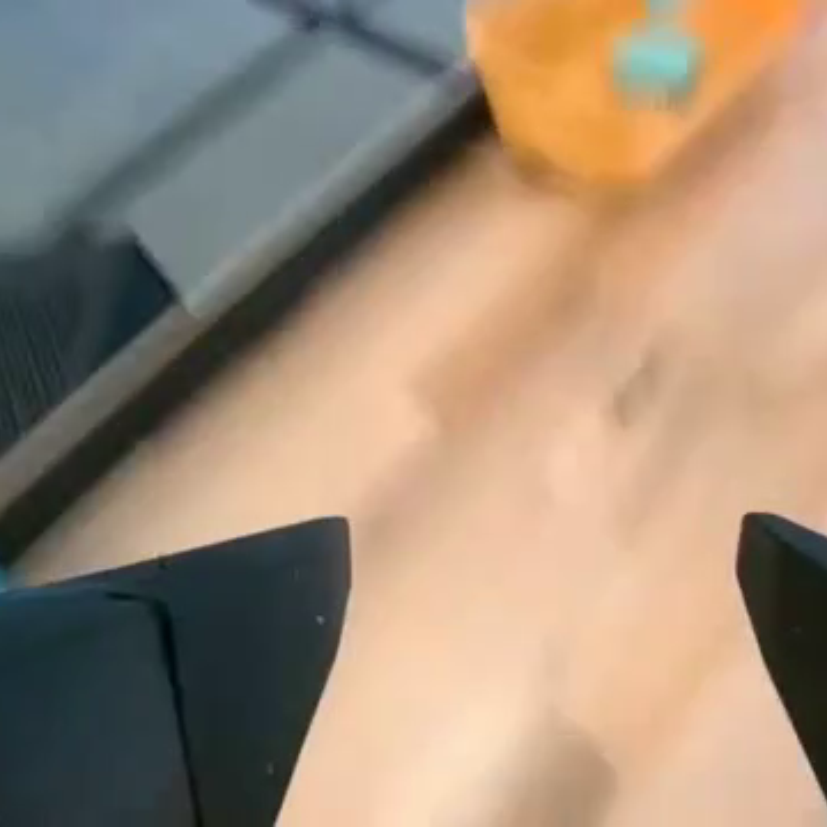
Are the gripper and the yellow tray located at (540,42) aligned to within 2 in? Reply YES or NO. NO
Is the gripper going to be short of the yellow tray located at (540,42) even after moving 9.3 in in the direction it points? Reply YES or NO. YES
